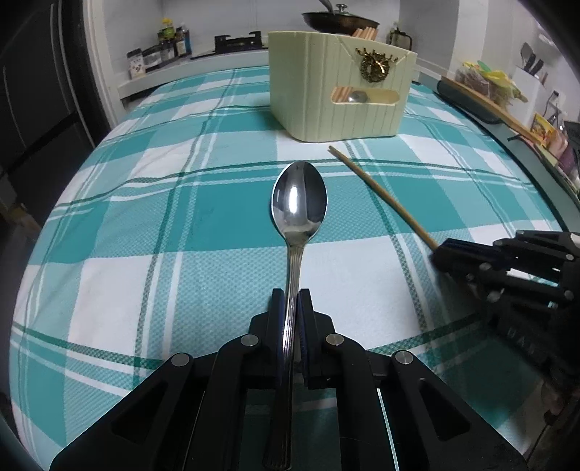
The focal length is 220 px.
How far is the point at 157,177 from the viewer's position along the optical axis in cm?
19.8

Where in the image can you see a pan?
[336,20]

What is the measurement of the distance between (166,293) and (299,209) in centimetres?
10.6

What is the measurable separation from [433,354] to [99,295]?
232 millimetres

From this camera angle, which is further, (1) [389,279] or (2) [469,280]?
(1) [389,279]

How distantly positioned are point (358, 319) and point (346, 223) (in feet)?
0.24

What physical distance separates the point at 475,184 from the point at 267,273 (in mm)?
276

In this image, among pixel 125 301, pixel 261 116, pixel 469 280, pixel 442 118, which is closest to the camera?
pixel 469 280

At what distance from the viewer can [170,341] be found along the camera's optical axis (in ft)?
0.35

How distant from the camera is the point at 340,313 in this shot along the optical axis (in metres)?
0.12

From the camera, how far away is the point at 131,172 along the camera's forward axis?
20.8 centimetres

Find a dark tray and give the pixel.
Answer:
(471, 97)

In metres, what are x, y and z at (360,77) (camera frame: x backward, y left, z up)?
(-0.174, -0.074, 0.164)

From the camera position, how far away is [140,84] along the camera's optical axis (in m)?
0.46

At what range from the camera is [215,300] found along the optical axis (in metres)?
0.12

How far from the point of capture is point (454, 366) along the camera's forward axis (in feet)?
0.31

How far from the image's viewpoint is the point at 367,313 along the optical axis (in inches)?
4.73

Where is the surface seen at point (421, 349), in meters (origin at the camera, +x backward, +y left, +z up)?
(-0.104, -0.079, -0.065)

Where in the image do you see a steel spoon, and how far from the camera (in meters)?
(298, 202), 0.155 meters

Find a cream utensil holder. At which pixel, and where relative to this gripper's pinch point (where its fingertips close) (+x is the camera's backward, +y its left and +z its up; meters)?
(340,97), offset (-0.061, -0.054, 0.180)

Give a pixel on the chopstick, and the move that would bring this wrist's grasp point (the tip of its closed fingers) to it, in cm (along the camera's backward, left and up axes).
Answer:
[383,194], offset (-4.8, -8.3, 7.4)

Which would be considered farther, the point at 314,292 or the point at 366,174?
the point at 366,174
